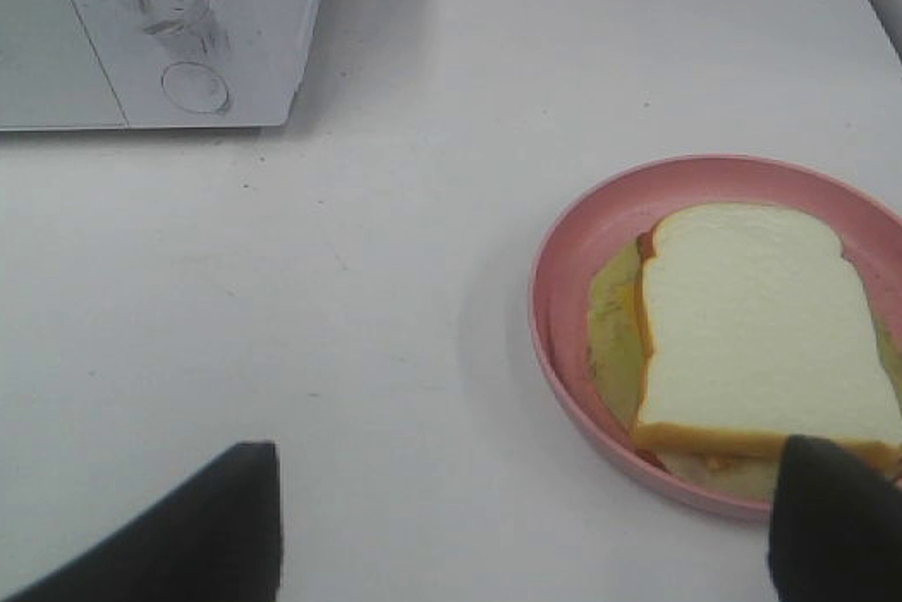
In the left-right direction, the sandwich seen at (758,331) is displaced from the claw by 105 millimetres to the right.
The round pink plate seen at (751,165) is positioned to the gripper's right.
Only counting the approach direction, the sandwich seen at (758,331) is forward of the fingertip plane by 236 millimetres.
